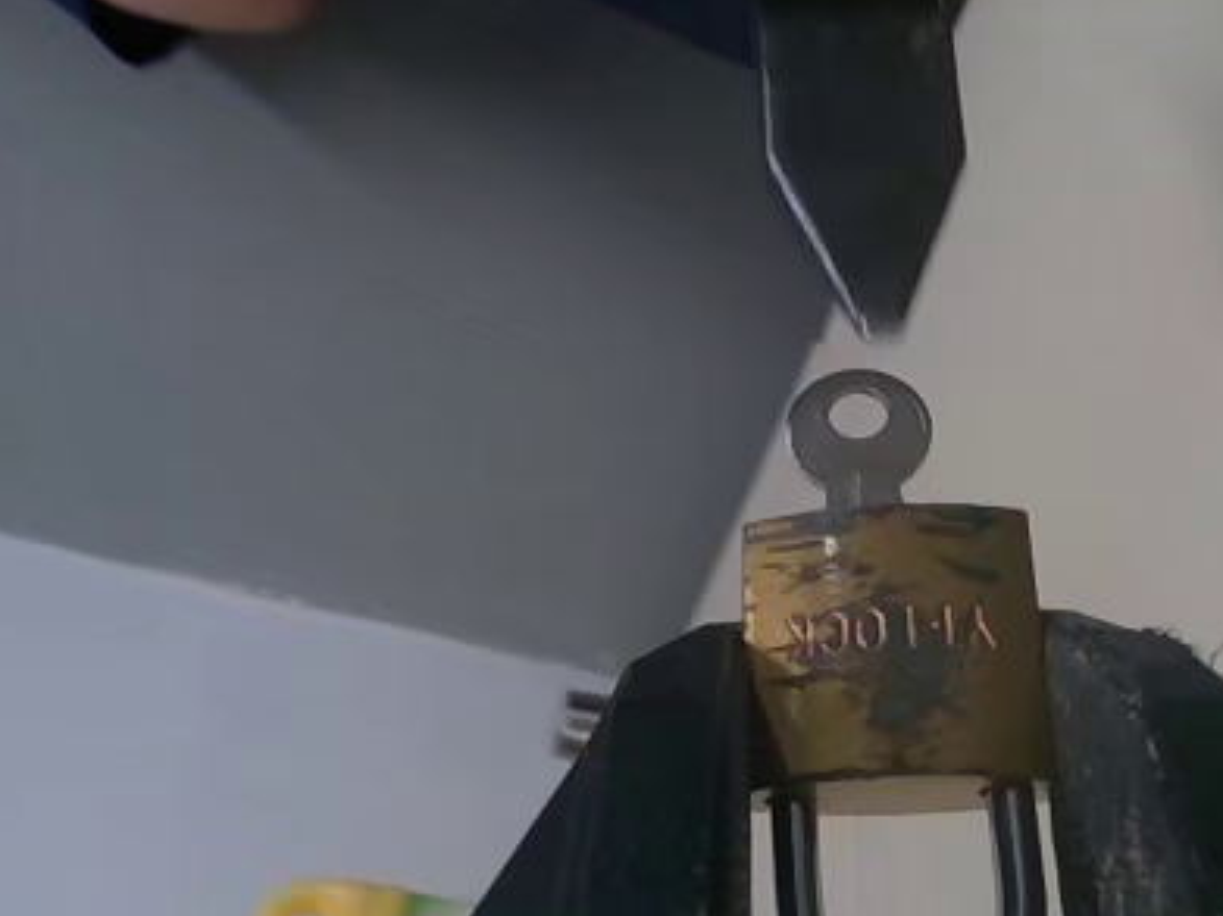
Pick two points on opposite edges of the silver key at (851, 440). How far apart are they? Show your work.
True span ≈ 1.2 cm
Edges: (789, 440), (930, 440)
Span in pixels = 930 - 789 = 141 px
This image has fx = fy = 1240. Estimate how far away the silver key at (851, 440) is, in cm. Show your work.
Distance = focal length · true span / span in pixels = 1240 · 1.2 / 141 = 10.6 cm
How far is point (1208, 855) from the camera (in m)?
0.066
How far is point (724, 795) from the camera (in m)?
0.075
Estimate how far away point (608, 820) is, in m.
0.071
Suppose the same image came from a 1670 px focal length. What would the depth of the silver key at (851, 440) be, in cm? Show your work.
Distance = focal length · true span / span in pixels = 1670 · 1.2 / 141 = 14.2 cm
